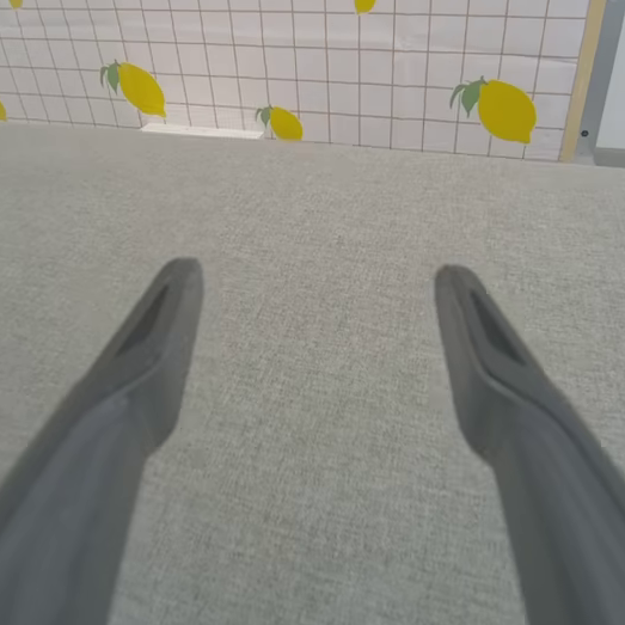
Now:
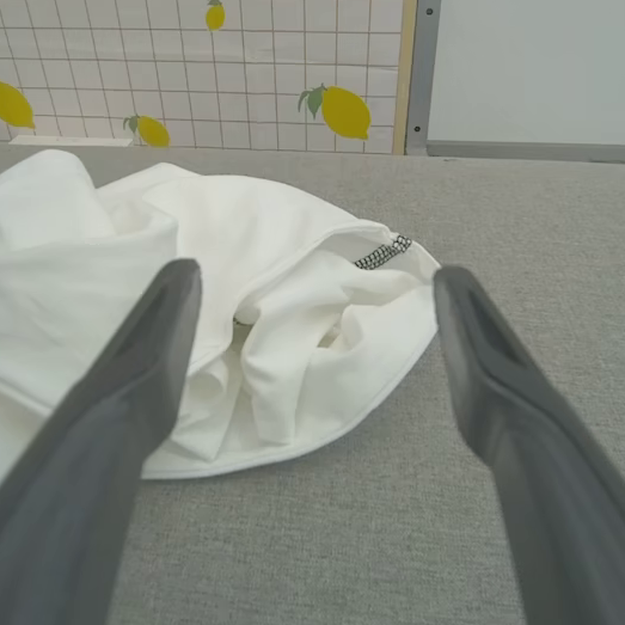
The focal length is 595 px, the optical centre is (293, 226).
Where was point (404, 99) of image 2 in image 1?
[584, 98]
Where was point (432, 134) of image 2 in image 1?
[601, 140]
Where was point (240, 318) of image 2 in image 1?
hidden
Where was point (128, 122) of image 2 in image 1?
[260, 113]
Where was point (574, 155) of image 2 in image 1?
out of view
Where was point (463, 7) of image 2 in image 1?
out of view
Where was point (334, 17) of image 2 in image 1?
out of view
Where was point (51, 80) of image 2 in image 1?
[185, 66]
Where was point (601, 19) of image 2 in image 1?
out of view
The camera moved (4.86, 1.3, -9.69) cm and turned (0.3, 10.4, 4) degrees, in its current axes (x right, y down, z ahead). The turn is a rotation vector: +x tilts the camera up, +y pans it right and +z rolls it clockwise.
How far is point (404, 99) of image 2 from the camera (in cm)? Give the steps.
Same point in image 1: (584, 98)
Lens distortion: small
Corrected for the turn = (584, 98) rotated by (-0.3, -10.4, -4) degrees = (451, 95)
Disparity in x = 451 − 404 = 47 px
Pixels from centre = 451 − 293 = 158 px
Depth = (focal length × move right − pixels from centre × move ahead) ÷ disparity = (595 × 4.86 − 158 × (-9.69)) ÷ 47 = (2891.7 − (-1531.02)) ÷ 47 = 4422.72 ÷ 47 = 94.1 cm
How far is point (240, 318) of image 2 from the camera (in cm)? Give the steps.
Same point in image 1: hidden, so can't triangulate
Depth by eye ≈ 22.5 cm
